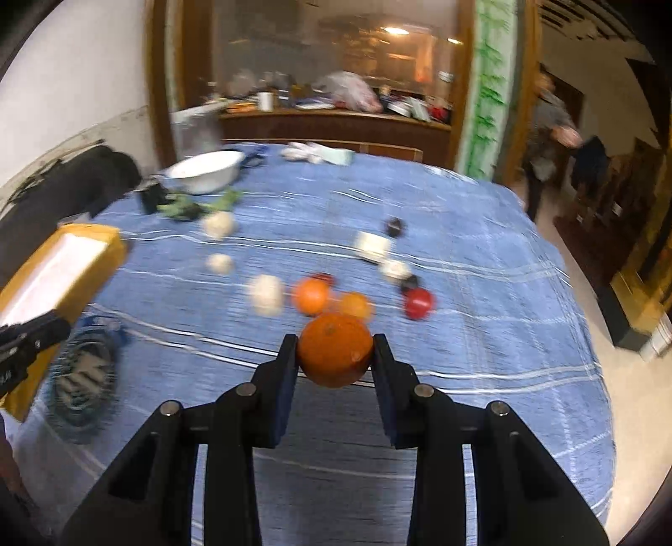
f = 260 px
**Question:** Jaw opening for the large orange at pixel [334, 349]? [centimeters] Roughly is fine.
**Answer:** 3

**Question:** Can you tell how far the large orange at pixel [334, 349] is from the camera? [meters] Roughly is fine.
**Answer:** 0.10

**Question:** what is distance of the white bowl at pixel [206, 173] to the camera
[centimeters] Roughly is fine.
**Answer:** 36

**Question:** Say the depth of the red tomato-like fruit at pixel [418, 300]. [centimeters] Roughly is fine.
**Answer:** 21

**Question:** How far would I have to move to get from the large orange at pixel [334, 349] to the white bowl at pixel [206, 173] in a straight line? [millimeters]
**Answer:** 382

